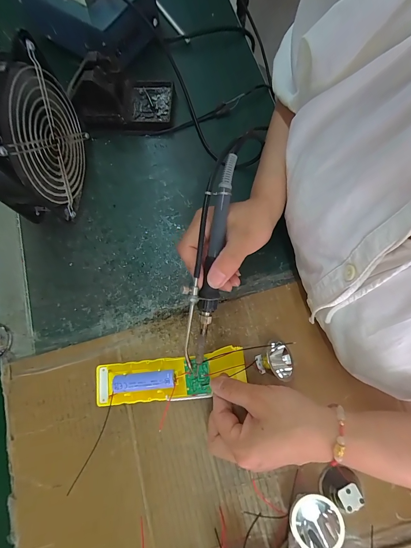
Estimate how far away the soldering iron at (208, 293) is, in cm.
25.9
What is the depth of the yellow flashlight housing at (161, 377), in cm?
28.3
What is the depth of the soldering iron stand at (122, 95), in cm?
38.2
